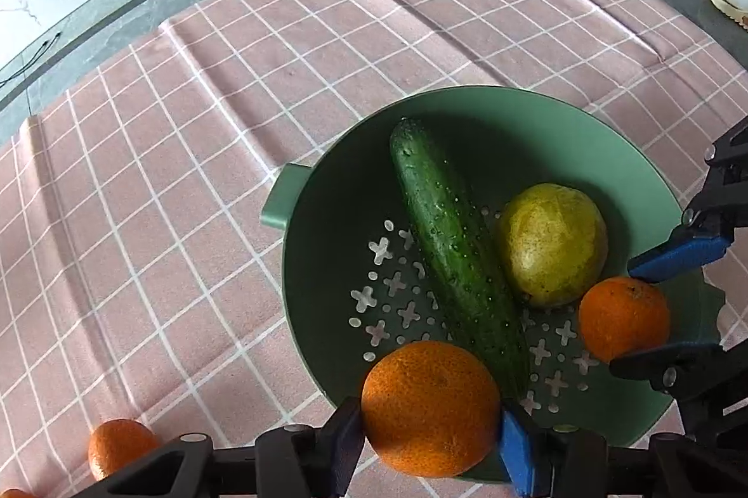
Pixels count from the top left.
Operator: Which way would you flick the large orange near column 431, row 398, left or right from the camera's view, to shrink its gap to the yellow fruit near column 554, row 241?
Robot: right
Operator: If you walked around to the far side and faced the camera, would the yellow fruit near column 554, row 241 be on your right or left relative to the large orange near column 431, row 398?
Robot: left
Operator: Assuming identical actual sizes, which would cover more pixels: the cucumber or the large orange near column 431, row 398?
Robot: the large orange
